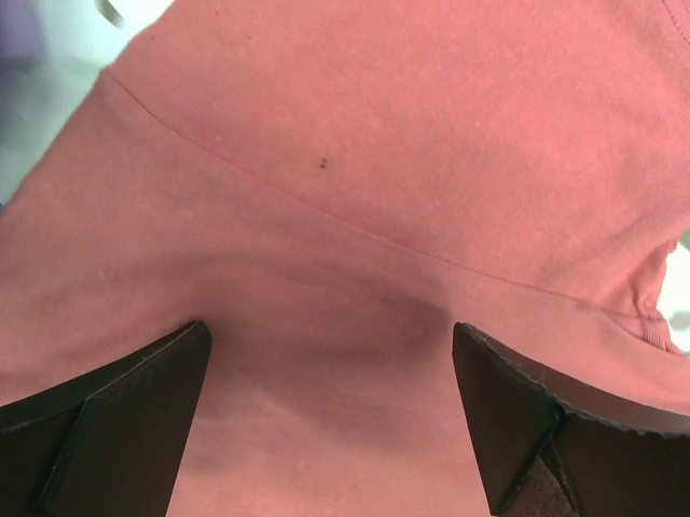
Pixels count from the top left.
Measured from the camera, the point at (483, 82) is 0.14 meters away.
The z-distance from the camera to the point at (345, 112) is 0.14 meters.
The depth of the point at (426, 73) is 0.14 meters.
The camera sees the point at (354, 23) at a depth of 0.14 meters.
The range from the camera to the point at (548, 311) is 0.16 meters.
Measured from the camera, the point at (298, 417) is 0.16 meters away.
In this image, the depth of the point at (9, 285) is roughly 0.14 meters.
